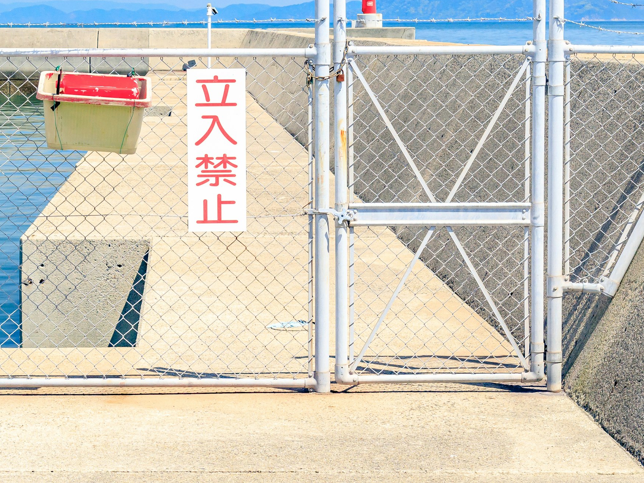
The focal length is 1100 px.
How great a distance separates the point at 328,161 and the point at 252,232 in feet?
13.8

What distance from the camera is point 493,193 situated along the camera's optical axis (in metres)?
8.65

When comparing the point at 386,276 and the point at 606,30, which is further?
the point at 386,276

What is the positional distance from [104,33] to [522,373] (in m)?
35.5

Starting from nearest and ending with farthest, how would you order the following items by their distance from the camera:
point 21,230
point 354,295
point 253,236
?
point 354,295, point 253,236, point 21,230

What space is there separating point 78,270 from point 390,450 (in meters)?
4.77

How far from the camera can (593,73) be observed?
7.08 m

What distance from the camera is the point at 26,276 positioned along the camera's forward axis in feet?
30.3

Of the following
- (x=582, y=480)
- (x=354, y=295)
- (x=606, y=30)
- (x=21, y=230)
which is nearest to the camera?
(x=582, y=480)

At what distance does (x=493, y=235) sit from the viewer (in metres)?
8.67

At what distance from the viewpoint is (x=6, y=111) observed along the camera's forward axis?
3051 cm

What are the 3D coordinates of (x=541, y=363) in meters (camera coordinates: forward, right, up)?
(6.48, 1.23, -0.68)

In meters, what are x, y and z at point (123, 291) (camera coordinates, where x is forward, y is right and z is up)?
(9.66, -1.75, -0.44)

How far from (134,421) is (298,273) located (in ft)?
11.9

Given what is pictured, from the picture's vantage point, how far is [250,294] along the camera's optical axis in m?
8.48

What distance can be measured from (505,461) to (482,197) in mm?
3853

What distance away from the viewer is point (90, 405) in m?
6.10

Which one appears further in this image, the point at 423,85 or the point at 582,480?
the point at 423,85

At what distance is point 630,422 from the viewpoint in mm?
5574

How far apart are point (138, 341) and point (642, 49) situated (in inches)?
141

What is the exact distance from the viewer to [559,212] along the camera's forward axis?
624 centimetres

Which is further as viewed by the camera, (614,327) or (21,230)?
(21,230)

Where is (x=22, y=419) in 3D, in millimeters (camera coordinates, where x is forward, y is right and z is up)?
(5784, -1575, -937)
